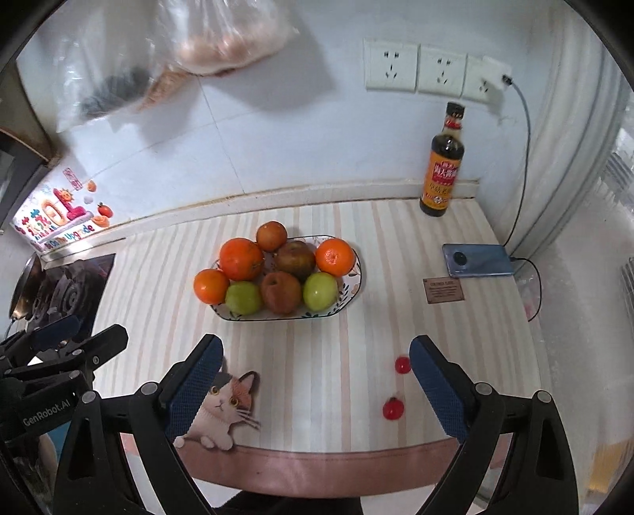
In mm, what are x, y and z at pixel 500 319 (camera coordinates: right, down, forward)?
(333, 89, 344)

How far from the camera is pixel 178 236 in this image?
54.0cm

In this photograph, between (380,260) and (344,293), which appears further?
(380,260)

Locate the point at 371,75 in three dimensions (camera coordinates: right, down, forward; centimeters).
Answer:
(8.8, -30.7, 29.0)

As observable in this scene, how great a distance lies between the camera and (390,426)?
11.42 inches

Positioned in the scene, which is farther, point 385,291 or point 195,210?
point 195,210

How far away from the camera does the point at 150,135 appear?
0.349m

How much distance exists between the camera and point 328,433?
0.297 metres

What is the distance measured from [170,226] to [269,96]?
0.429 metres

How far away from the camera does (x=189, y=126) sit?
35.4 centimetres

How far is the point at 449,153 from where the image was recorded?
1.135ft

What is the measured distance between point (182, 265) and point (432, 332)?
0.515m

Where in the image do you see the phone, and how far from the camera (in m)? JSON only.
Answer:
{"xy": [478, 260], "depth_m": 0.402}

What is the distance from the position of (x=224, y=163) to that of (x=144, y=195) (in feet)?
0.801

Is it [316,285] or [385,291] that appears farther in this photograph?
[385,291]

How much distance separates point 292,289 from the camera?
14.25 inches

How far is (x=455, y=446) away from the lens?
0.252 m

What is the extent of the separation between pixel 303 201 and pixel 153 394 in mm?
503
